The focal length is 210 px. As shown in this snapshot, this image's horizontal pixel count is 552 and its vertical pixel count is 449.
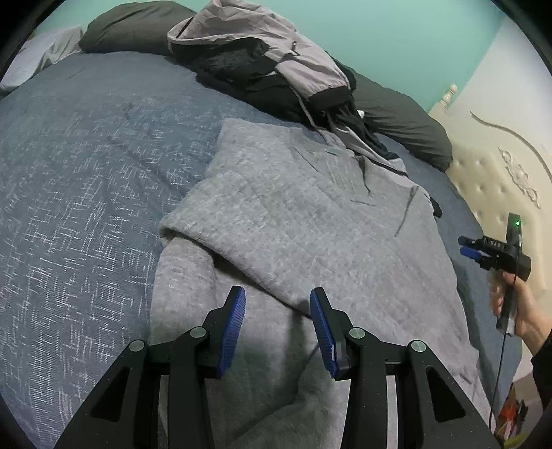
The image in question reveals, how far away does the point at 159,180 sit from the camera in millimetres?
165

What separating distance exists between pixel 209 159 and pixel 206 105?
15.7 centimetres

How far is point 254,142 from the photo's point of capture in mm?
207

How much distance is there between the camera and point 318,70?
0.34 meters

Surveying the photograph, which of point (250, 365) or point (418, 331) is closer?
point (250, 365)

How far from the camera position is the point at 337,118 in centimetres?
37.5

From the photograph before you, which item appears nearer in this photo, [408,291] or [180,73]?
[408,291]

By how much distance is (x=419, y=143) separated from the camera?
735 mm

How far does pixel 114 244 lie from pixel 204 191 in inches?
3.05

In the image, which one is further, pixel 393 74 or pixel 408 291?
pixel 393 74

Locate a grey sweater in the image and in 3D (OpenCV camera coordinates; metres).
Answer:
(310,225), at (0.030, -0.008, 0.189)

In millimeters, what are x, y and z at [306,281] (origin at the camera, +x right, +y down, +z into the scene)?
(21, 34, 148)

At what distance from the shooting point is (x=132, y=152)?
0.17 meters

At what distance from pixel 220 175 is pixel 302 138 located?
20.4 centimetres

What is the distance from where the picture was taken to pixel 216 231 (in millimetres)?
127

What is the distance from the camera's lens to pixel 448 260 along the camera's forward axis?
0.996 ft

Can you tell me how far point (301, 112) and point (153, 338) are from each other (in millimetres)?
433

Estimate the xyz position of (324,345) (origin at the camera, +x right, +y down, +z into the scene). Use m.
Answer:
(0.020, 0.048, 0.081)
